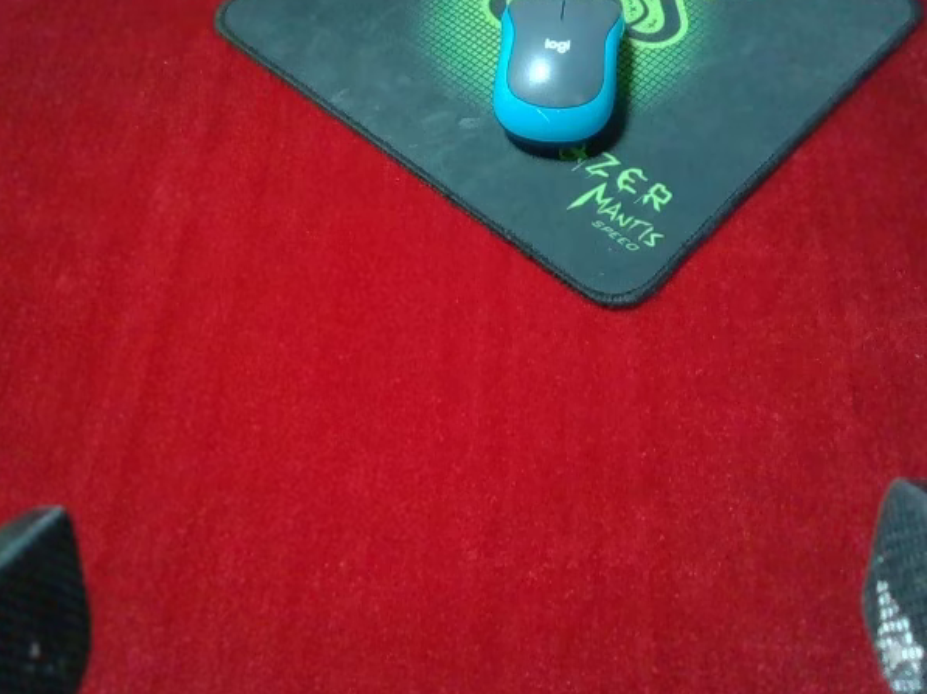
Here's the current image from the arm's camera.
- the mouse from gripper fingertips: 34.6 centimeters.
